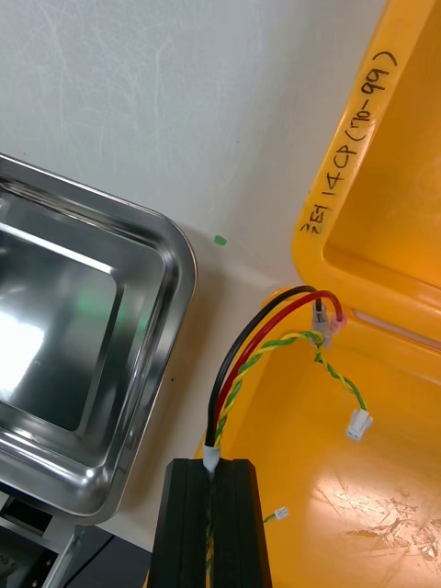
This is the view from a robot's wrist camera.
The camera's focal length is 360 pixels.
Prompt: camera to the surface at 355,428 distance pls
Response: 9.9 inches.

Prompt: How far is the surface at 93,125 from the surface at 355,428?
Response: Just about 10.7 inches.

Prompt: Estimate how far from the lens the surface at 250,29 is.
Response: Its depth is about 8.3 inches.

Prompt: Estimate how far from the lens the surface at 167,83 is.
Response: About 8.9 inches.

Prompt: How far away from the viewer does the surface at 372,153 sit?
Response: About 8.4 inches.

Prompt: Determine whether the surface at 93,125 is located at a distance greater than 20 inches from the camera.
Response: no

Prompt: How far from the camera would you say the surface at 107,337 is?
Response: Somewhere near 10.9 inches.

